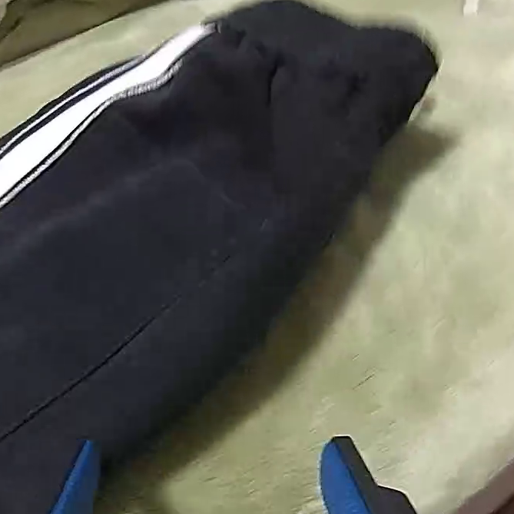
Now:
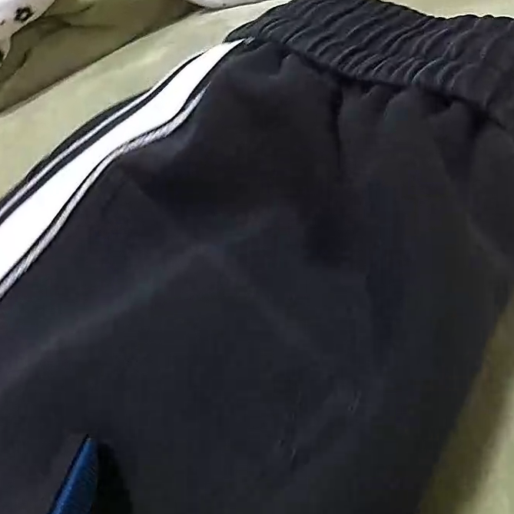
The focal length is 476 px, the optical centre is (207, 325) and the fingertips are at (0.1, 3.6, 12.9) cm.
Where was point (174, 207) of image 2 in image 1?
[154, 142]
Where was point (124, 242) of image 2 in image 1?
[110, 162]
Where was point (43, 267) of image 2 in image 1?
[45, 180]
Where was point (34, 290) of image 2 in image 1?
[38, 195]
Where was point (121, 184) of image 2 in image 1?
[117, 121]
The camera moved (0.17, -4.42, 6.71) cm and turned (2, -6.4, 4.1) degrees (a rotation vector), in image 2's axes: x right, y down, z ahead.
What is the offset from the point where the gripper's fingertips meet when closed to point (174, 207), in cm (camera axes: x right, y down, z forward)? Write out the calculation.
Same point in image 1: (154, 142)
Lens distortion: too large to triangulate
Depth by eye ≈ 16.4 cm
Right of the camera = (x - centre x) · depth / focal length = (174 - 207) · 16.4 / 476 = -1.1 cm
Down from the camera = (y - centre y) · depth / focal length = (207 - 325) · 16.4 / 476 = -4.1 cm
Offset = (right, down, depth) - fingertips = (-1.1, -4.1, 16.4) - (0.1, 3.6, 12.9) = (-1.2, -7.7, 3.5) cm
Between the fingers? no
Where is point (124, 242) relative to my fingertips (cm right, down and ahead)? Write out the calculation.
Same point in image 1: (110, 162)
Lens distortion: too large to triangulate
Depth by eye ≈ 17.0 cm
Right of the camera = (x - centre x) · depth / focal length = (124 - 207) · 17.0 / 476 = -3.0 cm
Down from the camera = (y - centre y) · depth / focal length = (242 - 325) · 17.0 / 476 = -3.0 cm
Offset = (right, down, depth) - fingertips = (-3.0, -3.0, 17.0) - (0.1, 3.6, 12.9) = (-3.1, -6.6, 4.1) cm
Between the fingers? no
